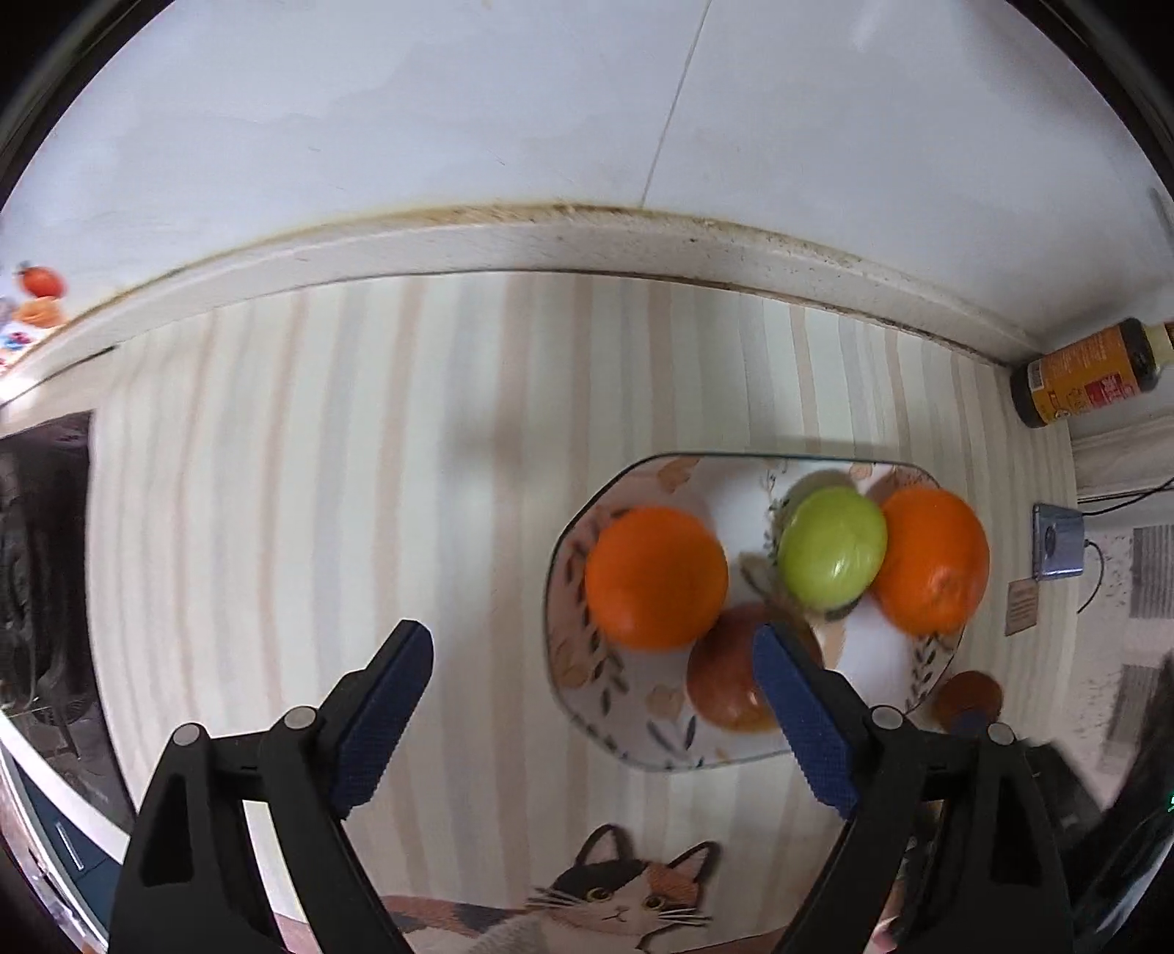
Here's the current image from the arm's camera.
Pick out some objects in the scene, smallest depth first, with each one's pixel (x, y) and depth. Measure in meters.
1. small brown round object: [722, 687]; 0.168 m
2. orange fruit: [656, 578]; 0.170 m
3. orange fruit: [932, 577]; 0.171 m
4. green apple: [833, 546]; 0.182 m
5. white floral plate: [636, 705]; 0.208 m

